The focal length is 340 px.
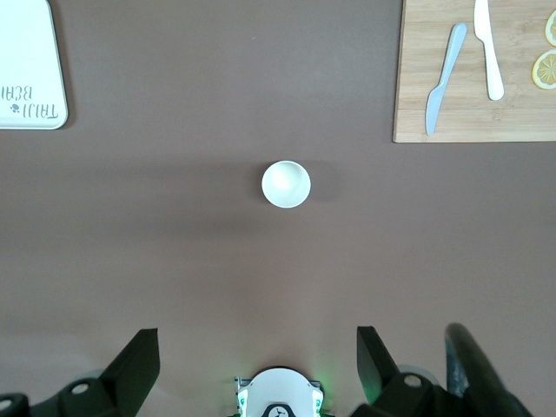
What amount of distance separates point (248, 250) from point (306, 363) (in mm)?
286

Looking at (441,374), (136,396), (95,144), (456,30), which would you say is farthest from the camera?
(441,374)

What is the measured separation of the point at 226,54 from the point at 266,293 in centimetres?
44.3

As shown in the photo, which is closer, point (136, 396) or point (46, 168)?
point (136, 396)

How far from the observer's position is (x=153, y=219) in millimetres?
633

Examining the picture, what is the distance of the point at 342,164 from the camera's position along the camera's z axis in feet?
1.955

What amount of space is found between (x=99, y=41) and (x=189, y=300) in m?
0.493

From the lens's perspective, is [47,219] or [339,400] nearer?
[47,219]

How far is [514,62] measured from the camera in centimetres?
53.6

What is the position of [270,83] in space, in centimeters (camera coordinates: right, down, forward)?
(-1.6, -21.1, 56.0)

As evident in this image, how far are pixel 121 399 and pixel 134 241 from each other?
1.900 feet

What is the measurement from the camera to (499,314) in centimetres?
67.2

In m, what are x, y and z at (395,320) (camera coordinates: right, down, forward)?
(0.235, 0.225, 0.681)

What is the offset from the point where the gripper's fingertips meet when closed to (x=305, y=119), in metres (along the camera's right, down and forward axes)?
(0.054, -0.215, 0.412)

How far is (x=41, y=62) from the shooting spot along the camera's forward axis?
55.6cm

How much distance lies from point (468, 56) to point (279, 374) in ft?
2.279

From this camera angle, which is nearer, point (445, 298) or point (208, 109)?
point (208, 109)

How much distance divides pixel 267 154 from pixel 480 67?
0.376 meters

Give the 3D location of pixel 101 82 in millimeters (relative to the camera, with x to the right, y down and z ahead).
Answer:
(-304, -216, 566)

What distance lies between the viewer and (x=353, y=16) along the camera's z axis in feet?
1.732

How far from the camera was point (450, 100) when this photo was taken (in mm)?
552

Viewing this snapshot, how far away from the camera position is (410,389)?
0.100m

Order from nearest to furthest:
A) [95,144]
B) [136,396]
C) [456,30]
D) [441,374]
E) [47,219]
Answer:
[136,396] → [456,30] → [95,144] → [47,219] → [441,374]

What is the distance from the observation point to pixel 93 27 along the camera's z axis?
1.779 feet

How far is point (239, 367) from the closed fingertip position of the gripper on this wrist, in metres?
0.632

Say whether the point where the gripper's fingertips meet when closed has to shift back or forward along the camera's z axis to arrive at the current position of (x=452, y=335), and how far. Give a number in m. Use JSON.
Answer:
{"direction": "back", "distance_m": 0.043}

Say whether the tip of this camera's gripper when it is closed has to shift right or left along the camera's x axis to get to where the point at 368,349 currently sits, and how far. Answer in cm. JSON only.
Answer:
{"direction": "right", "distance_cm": 4.4}
